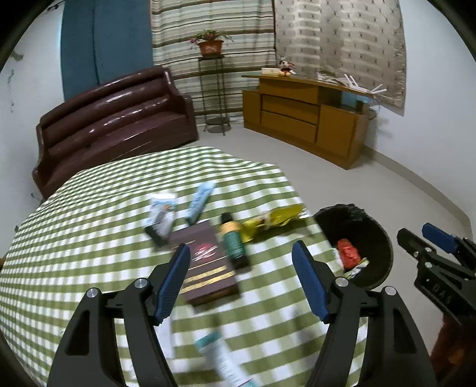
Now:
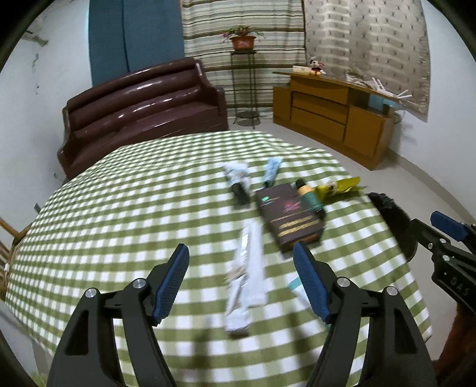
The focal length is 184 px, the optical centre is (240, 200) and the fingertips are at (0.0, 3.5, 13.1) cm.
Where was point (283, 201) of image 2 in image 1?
[198, 246]
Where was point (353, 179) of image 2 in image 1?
[295, 207]
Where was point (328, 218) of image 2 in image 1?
[256, 262]
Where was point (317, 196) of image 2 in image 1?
[242, 235]
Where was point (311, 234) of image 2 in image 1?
[221, 289]
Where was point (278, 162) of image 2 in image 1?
[210, 189]
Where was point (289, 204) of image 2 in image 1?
[203, 249]
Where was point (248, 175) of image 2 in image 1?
[173, 208]
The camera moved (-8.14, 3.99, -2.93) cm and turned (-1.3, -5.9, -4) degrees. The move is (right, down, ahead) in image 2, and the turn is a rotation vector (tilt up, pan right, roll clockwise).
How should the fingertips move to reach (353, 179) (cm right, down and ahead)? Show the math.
Same point in image 1: (295, 207)
Lens distortion: too large to triangulate
Depth ≈ 22.4 cm
Right of the camera ≈ 16.0 cm
Down from the camera ≈ -2.9 cm
Offset = (right, down, depth) - fingertips = (16.0, -2.9, 22.4) - (0.0, 3.5, 13.1) = (16.0, -6.4, 9.3) cm
Between the fingers? no
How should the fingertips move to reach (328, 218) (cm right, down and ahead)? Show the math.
Same point in image 1: (256, 262)
Lens distortion: too large to triangulate
Depth ≈ 21.6 cm
Right of the camera ≈ 11.3 cm
Down from the camera ≈ 2.4 cm
Offset = (right, down, depth) - fingertips = (11.3, 2.4, 21.6) - (0.0, 3.5, 13.1) = (11.3, -1.1, 8.5) cm
Between the fingers? no
